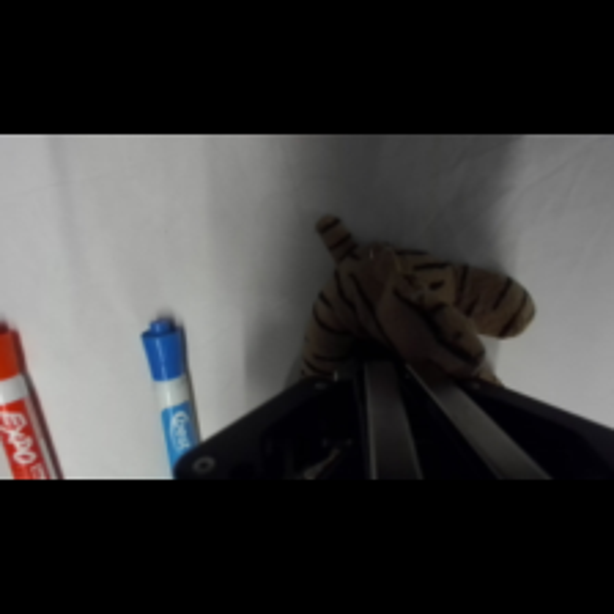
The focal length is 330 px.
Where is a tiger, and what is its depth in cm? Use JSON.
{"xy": [420, 305], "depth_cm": 12.3}
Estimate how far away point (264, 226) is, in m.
0.160
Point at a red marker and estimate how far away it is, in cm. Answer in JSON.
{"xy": [23, 437], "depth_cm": 18.0}
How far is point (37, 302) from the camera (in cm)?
17.2
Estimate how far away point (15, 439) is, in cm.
17.9
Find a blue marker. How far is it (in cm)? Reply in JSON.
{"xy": [163, 341], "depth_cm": 16.4}
